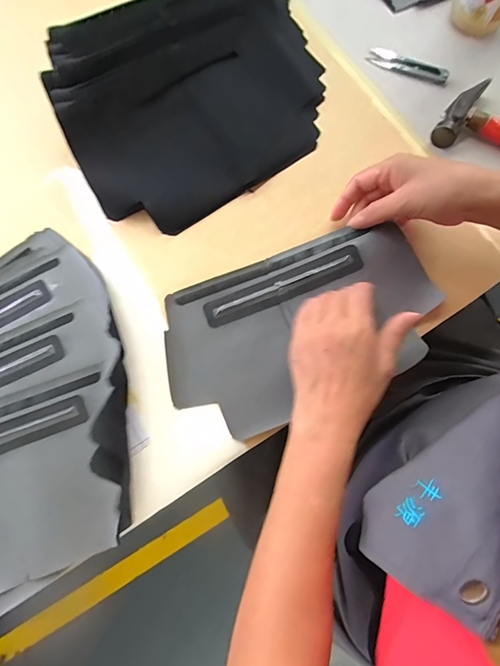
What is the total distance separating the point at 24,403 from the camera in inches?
14.12

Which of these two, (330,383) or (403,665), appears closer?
(403,665)

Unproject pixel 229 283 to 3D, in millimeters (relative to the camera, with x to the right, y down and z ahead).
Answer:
(-22, -55, 393)

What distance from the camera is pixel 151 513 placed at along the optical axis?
1.116 ft

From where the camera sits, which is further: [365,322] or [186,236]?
[186,236]

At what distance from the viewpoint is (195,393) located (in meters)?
0.376

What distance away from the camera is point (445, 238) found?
39.1 cm

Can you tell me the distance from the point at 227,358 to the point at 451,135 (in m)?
0.360

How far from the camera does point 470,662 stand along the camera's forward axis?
6.92 inches

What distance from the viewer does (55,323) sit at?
38.2 centimetres

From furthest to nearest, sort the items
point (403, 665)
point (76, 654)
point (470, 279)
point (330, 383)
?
1. point (76, 654)
2. point (470, 279)
3. point (330, 383)
4. point (403, 665)

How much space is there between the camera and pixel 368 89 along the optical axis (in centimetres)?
44.7

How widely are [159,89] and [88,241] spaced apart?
190 millimetres

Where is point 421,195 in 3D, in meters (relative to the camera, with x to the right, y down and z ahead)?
(0.162, -0.130, 0.339)

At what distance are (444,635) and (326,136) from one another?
0.463 metres

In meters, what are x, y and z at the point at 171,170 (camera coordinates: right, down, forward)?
(-0.089, -0.185, 0.406)

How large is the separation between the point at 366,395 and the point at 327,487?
7.9 centimetres

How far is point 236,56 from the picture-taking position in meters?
0.412

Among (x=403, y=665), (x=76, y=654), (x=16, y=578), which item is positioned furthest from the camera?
(x=76, y=654)

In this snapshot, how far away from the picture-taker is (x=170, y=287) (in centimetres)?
39.4

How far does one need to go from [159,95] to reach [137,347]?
0.285 m

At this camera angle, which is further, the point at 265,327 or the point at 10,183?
the point at 10,183

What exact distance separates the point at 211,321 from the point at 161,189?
16.4 centimetres
